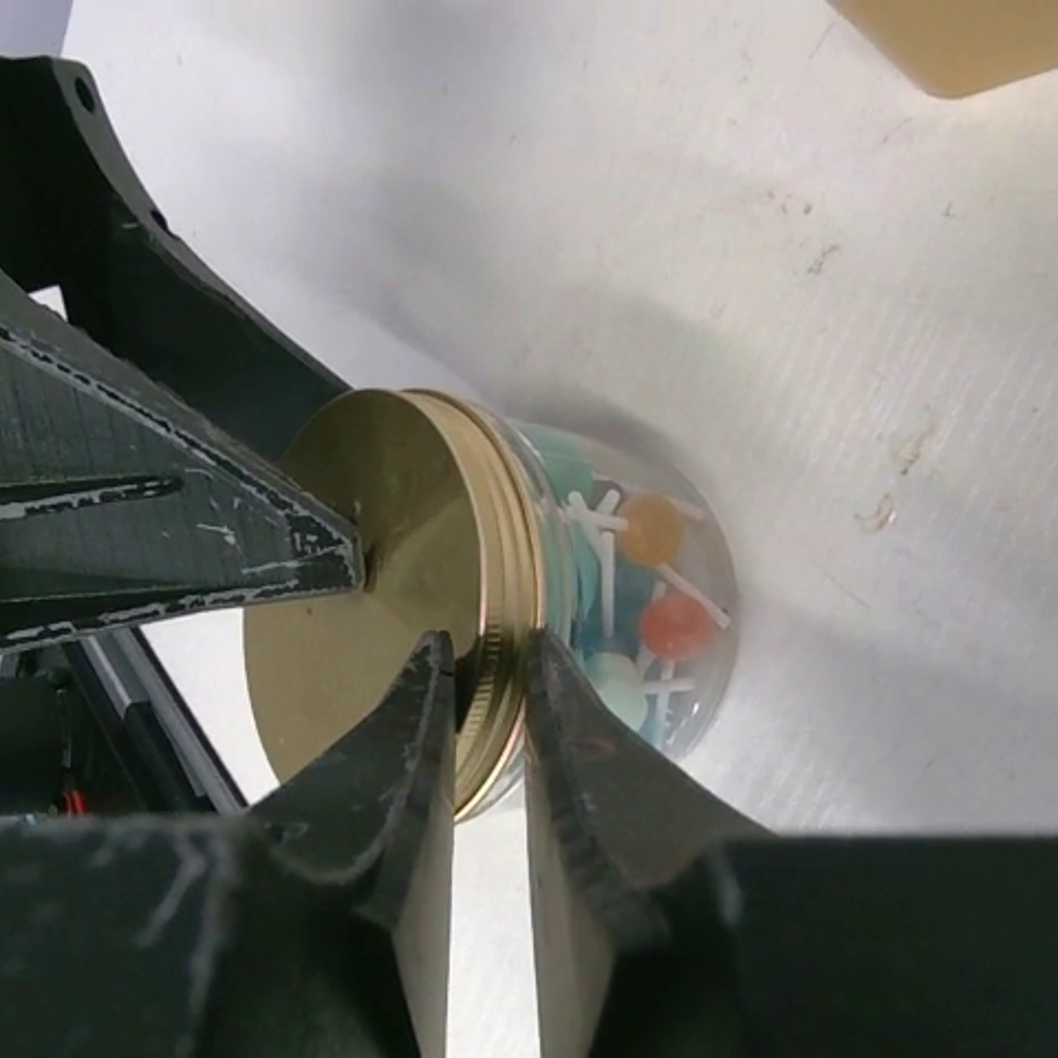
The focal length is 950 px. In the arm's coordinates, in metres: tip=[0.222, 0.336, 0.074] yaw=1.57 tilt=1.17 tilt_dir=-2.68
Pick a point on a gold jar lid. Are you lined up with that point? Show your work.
Gold jar lid: pixel (397, 457)
Spot straight below the gripper: (639, 641)
Error right in the image ≈ -0.024 m
Error up in the image ≈ 0.033 m
Image right, in the arm's axes = (cos(yaw), sin(yaw)) = (cos(1.57), sin(1.57)) = (0.001, 1.000)
Image up, in the arm's axes = (-sin(yaw), cos(yaw)) = (-1.000, 0.001)
Move = error right * image right + error up * image up = -0.024 * (0.001, 1.000) + 0.033 * (-1.000, 0.001) = (-0.033, -0.024) m
Target = tip + move = (0.222, 0.336) + (-0.033, -0.024) = (0.189, 0.312) m
Distance to move = sqrt((-0.033)^2 + (-0.024)^2) = 0.041 m
Lined up (within 0.02 m)? 0.041 >= 0.02, so no
